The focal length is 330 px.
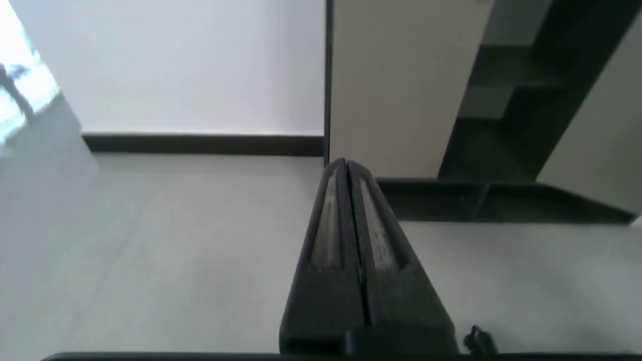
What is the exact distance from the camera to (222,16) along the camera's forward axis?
2.132 feet

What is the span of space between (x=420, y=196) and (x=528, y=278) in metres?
0.26

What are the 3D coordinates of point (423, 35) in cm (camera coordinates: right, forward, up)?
(13.7, 43.4, 20.1)

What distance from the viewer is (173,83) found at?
752mm

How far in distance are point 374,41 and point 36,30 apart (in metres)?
0.72

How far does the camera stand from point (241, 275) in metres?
0.62

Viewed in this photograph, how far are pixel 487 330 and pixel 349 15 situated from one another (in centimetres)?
53.4

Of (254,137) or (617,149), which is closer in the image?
(617,149)

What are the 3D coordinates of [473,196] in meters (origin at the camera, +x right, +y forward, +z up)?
(0.316, 0.673, -0.021)

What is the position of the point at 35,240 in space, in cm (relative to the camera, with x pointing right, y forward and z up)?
(-61.4, 69.5, -11.6)

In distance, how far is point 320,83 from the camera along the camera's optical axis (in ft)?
2.43

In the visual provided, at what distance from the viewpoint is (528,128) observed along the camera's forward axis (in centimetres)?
65.2

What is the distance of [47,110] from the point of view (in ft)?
3.44

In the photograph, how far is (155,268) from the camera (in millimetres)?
634

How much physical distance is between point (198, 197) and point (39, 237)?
0.34 metres

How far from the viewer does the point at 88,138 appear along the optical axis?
2.801ft

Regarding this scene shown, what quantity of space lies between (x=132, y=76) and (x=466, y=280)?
2.741 feet

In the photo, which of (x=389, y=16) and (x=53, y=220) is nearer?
(x=389, y=16)

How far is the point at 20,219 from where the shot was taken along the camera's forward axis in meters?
0.74

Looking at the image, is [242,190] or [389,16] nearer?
[389,16]

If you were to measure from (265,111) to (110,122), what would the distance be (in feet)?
1.32
